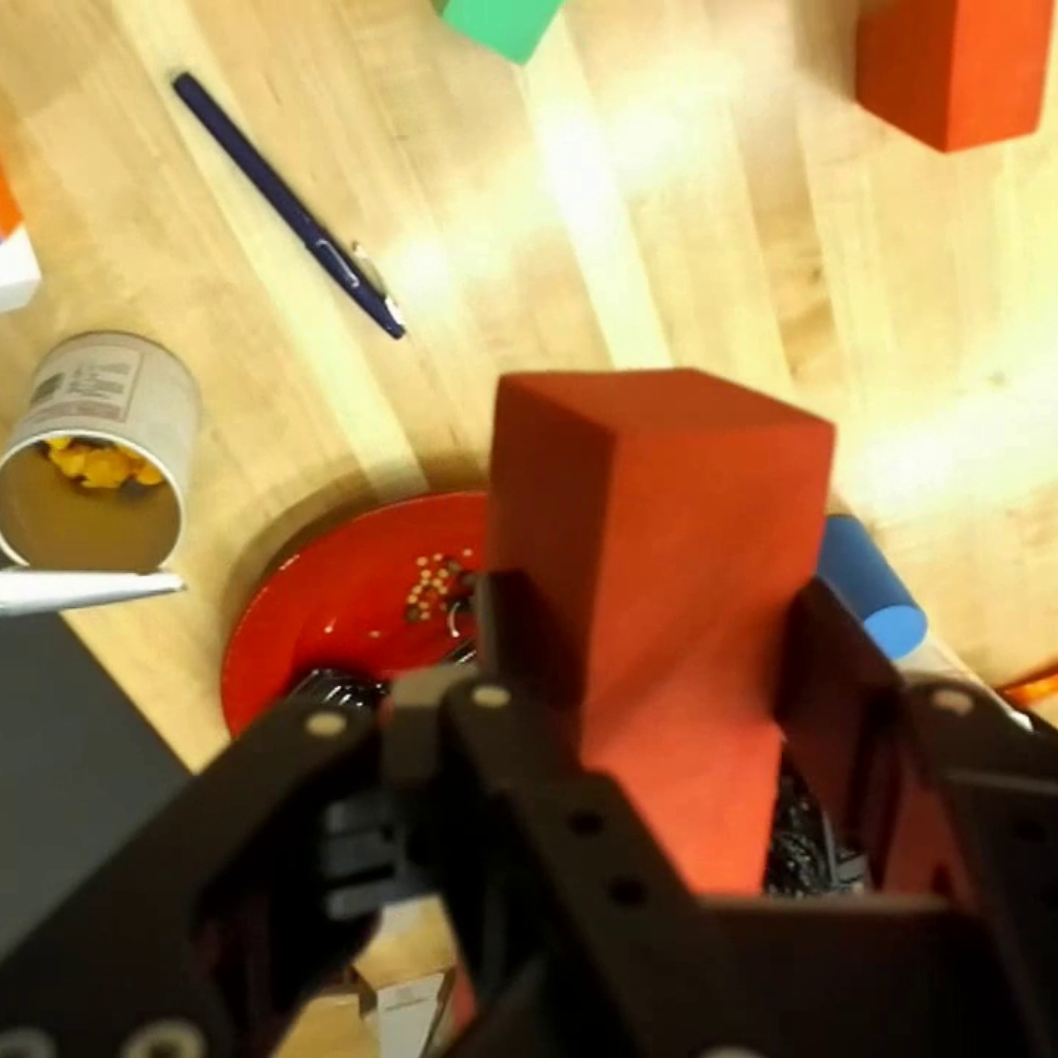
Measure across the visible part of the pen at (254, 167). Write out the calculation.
Real span ≈ 13.9 cm
Opposite edges: (173, 77), (404, 334)
Span in pixels = √((404 - 173)² + (334 - 77)²) = 346 px
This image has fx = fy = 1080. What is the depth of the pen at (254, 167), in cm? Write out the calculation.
Depth = focal length × real span / span in pixels = 1080 × 13.9 / 346 = 43.4 cm
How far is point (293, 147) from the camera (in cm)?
44.1
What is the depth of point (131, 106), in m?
0.424
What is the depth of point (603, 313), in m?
0.502
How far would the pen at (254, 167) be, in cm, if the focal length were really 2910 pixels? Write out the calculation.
Depth = focal length × real span / span in pixels = 2910 × 13.9 / 346 = 116.9 cm
